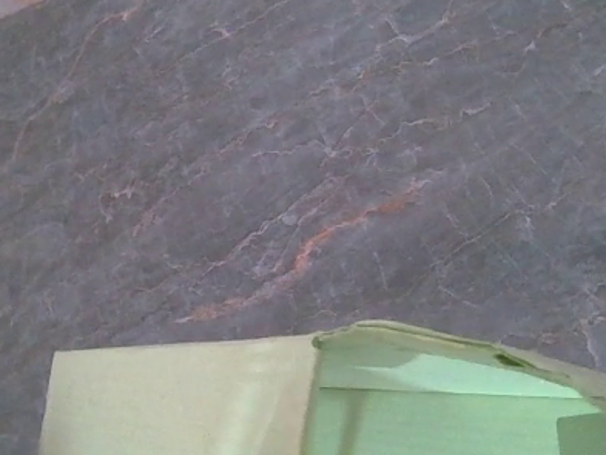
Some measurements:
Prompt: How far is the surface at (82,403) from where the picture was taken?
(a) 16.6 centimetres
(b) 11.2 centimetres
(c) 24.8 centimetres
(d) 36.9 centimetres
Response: a

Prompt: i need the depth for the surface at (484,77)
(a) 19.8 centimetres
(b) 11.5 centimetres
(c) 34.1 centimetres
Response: c

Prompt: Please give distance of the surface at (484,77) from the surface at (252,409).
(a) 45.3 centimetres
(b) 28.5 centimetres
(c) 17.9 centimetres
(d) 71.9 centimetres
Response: b

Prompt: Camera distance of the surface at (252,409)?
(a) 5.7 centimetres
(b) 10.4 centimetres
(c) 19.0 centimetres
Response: b

